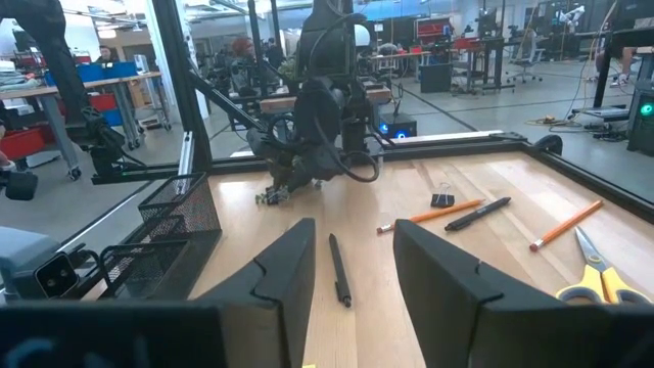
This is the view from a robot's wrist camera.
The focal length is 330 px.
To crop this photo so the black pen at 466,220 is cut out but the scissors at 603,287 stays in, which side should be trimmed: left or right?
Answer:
left
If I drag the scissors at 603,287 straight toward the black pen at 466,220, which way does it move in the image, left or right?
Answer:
left
